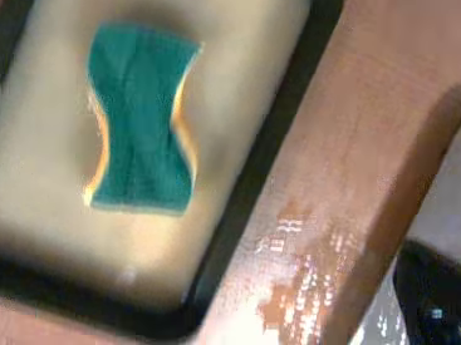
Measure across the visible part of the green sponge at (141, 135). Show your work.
Actual size ≈ 11.5 cm
Opposite edges: (139, 209), (144, 27)
Size in pixels = √((144 − 139)² + (209 − 27)²) = 182 px
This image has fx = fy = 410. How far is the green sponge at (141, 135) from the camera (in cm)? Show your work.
Distance from the camera = focal length × actual size / size in pixels = 410 × 11.5 / 182 = 25.9 cm
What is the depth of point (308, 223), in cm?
31.1
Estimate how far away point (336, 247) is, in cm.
31.6
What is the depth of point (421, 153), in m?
0.32
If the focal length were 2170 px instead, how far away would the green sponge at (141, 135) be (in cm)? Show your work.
Distance from the camera = focal length × actual size / size in pixels = 2170 × 11.5 / 182 = 137.1 cm
